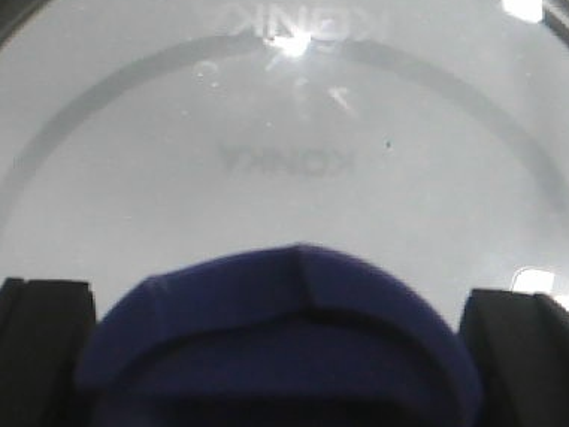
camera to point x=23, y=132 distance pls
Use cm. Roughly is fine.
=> 18 centimetres.
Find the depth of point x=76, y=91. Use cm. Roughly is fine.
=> 18 centimetres.
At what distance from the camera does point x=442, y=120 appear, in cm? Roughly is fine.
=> 18 centimetres.
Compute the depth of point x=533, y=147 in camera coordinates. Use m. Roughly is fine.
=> 0.18 metres.
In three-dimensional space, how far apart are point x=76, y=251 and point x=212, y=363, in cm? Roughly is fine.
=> 11 centimetres.
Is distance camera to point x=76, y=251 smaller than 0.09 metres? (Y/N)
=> N.
